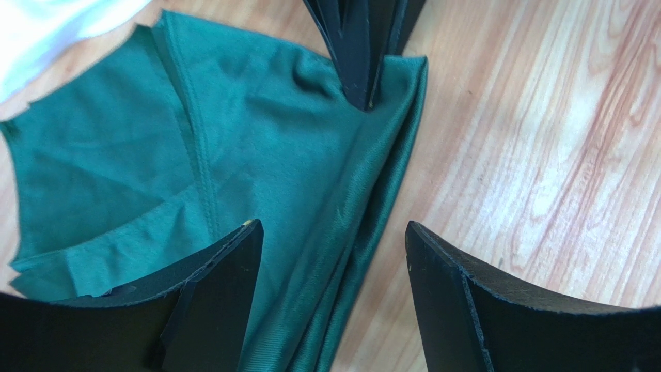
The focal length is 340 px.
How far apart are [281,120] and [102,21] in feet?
0.690

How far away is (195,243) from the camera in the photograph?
0.209m

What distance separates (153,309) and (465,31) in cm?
19.5

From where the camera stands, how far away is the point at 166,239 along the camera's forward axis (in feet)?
0.710

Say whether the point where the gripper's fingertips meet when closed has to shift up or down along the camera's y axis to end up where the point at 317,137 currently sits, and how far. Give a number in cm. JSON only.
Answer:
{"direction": "up", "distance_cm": 4.9}

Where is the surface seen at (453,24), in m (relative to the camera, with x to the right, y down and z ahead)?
(0.066, -0.092, 0.187)

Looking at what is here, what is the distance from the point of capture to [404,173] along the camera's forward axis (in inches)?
7.01

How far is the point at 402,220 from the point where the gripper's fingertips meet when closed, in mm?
43

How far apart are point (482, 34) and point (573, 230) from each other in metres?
0.110

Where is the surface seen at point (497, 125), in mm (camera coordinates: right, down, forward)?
(82, -32, 168)

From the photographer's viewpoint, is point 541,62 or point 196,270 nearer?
point 196,270

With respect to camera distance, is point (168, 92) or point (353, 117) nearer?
point (353, 117)

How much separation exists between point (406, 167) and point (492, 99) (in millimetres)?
55

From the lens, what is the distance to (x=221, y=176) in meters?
0.214

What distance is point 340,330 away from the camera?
171mm

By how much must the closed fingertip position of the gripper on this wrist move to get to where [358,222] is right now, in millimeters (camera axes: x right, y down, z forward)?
(13, -2, 27)

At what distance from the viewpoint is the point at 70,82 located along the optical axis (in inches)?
10.63

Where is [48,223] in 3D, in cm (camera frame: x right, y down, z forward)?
(-21.8, 2.6, 25.2)

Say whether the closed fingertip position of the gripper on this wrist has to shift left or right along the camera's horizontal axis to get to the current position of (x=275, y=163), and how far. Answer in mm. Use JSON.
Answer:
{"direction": "left", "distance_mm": 35}

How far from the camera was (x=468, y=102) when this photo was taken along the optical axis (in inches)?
6.90

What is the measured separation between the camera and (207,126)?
226 millimetres

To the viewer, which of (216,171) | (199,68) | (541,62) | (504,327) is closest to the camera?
(504,327)

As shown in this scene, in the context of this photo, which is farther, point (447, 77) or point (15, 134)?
point (15, 134)

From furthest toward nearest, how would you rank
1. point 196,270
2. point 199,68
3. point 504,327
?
point 199,68 > point 196,270 > point 504,327

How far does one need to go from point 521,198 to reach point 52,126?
339 mm

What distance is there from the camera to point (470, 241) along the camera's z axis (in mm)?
161

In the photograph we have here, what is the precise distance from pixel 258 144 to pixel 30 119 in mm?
218
